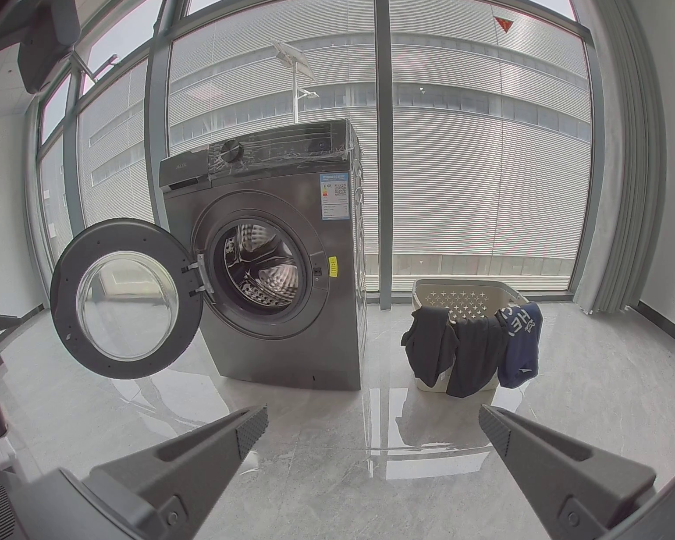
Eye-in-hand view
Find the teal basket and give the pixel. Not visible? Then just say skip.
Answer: skip
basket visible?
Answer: yes
